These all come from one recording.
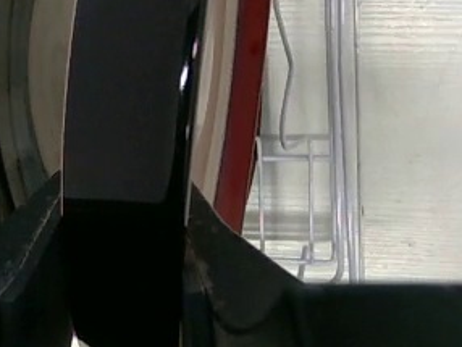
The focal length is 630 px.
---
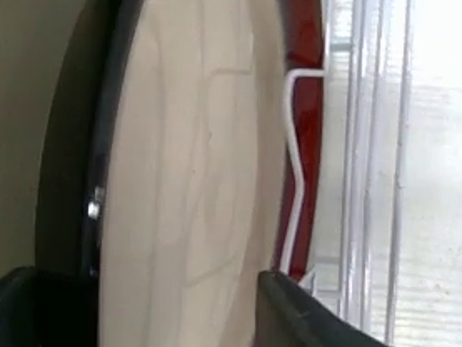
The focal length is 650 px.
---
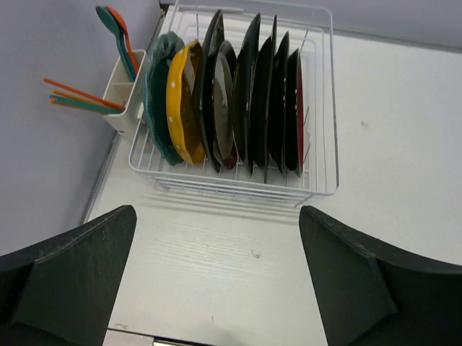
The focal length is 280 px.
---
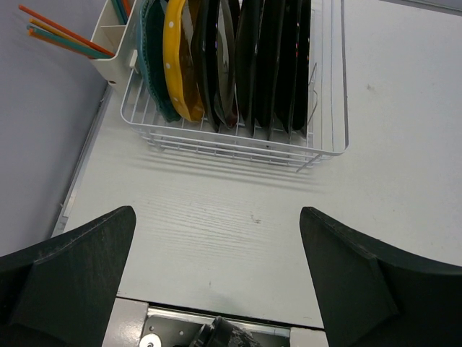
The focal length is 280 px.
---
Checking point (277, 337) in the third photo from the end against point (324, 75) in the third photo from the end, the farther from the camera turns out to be point (324, 75) in the third photo from the end.
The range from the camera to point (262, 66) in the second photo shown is twenty-four centimetres.
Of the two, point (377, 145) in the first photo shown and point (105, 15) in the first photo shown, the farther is point (377, 145) in the first photo shown.
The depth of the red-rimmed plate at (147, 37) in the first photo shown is ten centimetres.
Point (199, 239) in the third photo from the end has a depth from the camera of twenty-one centimetres.
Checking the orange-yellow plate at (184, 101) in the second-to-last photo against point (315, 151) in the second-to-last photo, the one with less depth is the orange-yellow plate at (184, 101) in the second-to-last photo.
